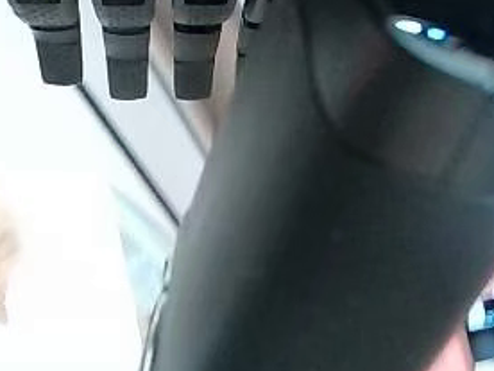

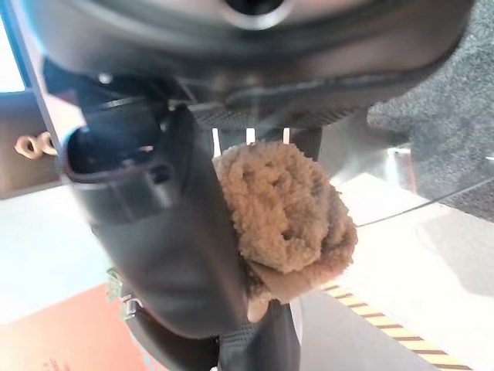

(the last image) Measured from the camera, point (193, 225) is 6.6 centimetres away.
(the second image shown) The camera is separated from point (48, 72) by 5.3 centimetres.
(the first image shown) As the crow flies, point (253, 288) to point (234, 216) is 0.9 centimetres.
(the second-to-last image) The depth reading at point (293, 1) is 6.3 centimetres.
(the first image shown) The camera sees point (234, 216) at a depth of 7.3 centimetres.
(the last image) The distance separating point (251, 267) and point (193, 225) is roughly 3.6 centimetres.
